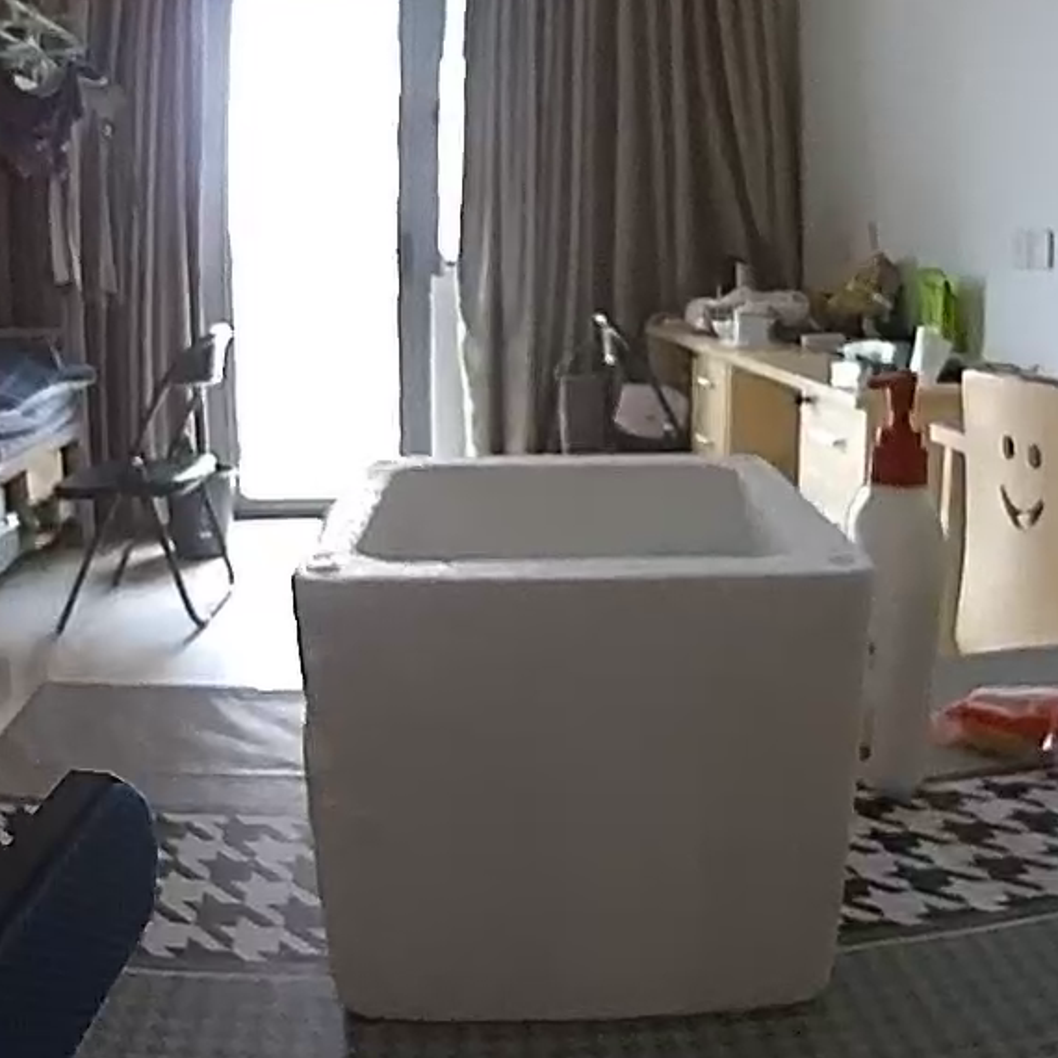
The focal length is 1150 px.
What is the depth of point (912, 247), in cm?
306.2
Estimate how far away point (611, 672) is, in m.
0.324
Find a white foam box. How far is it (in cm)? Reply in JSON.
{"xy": [589, 730], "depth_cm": 32.7}
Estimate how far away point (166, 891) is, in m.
0.411
